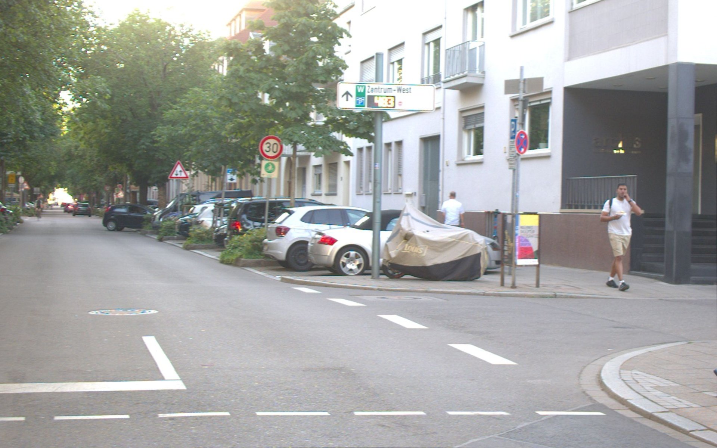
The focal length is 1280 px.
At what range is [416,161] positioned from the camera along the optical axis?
137 feet

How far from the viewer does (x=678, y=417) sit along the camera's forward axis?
30.5 feet

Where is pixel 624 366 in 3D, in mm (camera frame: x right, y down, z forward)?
(2475, 1343, 11780)

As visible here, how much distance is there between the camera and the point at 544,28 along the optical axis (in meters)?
30.3

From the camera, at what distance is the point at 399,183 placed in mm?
44302

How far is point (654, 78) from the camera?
2625 centimetres

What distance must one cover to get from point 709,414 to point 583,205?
63.1 ft

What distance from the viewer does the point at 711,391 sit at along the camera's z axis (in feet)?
33.9

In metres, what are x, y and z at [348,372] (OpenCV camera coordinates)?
(-0.06, 1.33, 11.14)

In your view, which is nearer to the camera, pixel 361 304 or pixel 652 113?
pixel 361 304

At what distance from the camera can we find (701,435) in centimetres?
864

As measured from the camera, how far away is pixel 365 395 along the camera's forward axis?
997 centimetres

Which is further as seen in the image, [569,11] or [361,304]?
[569,11]

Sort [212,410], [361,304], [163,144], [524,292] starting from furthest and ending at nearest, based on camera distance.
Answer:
[163,144]
[524,292]
[361,304]
[212,410]

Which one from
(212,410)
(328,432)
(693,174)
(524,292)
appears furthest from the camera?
(693,174)

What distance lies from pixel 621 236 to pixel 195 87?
44.8 m

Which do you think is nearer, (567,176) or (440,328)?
(440,328)

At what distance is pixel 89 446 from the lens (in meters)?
7.80

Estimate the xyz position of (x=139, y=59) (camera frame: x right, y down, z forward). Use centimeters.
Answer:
(-1030, -755, 6092)

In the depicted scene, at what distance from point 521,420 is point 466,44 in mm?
28032

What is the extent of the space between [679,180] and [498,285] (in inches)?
334

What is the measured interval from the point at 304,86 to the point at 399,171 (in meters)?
14.5

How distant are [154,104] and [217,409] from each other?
58.3 m
